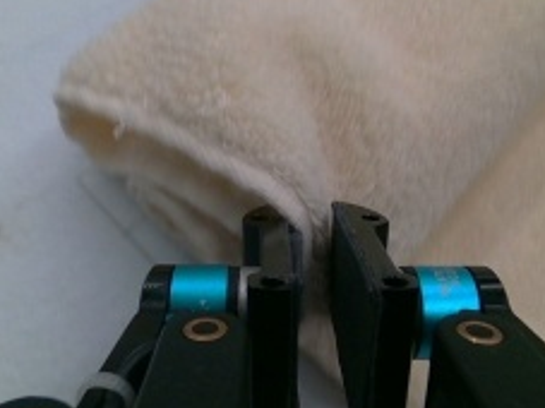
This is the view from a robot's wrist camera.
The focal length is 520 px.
1. Compute the depth of the point at column 25, row 279 in camera coordinates.
13.3 cm
2. Who's closer to the camera, the point at column 174, row 207 or the point at column 385, row 260?
the point at column 385, row 260
3. How far is the point at column 145, row 49 from me, looking through this camera?
12.1 cm
4. Compared with the point at column 502, row 277, is the point at column 524, row 169 closer to the camera?
no
5. So how far away from us is the point at column 385, row 262 in this picture?
8.3 cm
6. Estimate the real-world distance between the point at column 385, row 262 and the point at column 25, row 279.
9.7 cm
